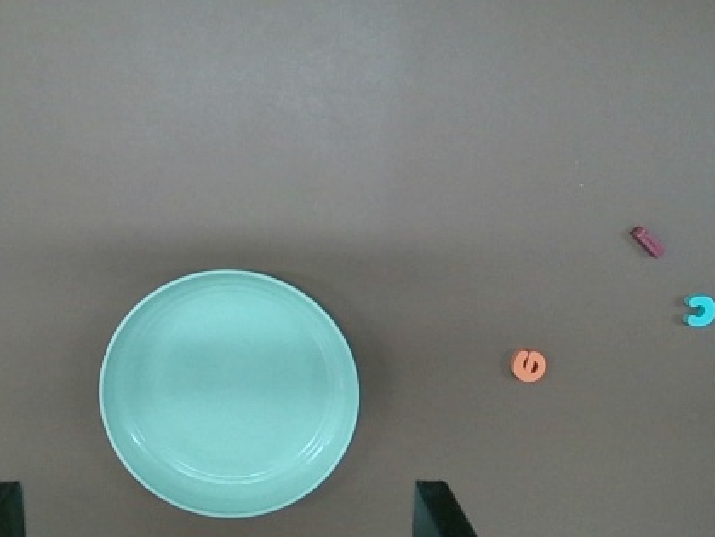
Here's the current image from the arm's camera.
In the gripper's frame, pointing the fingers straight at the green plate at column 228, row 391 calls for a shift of 1.7 centimetres left and 8.3 centimetres down.
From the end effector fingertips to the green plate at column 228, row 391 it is 36.0 centimetres.
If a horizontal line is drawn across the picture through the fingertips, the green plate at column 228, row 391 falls above it.
